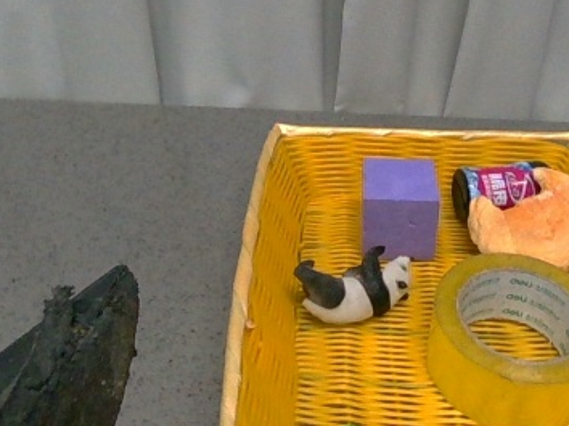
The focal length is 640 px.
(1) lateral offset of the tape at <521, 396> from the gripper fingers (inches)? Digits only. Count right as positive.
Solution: +3.6
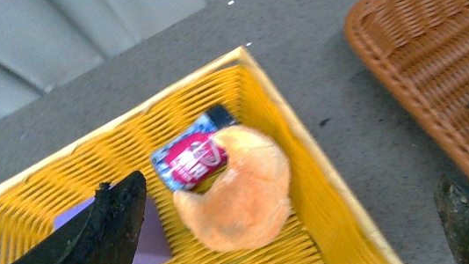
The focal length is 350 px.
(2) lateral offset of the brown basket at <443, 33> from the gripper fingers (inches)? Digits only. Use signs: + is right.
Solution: +6.7
